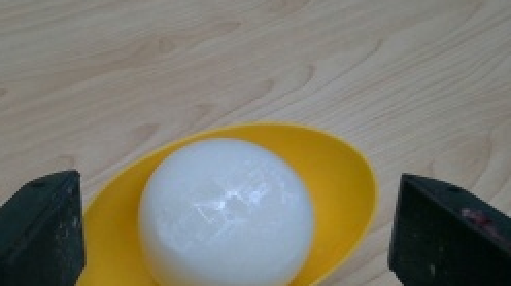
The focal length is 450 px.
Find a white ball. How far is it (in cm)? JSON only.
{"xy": [225, 204], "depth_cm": 15.8}
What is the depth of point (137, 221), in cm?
18.2
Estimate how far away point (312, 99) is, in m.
0.282
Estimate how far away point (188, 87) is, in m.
0.279
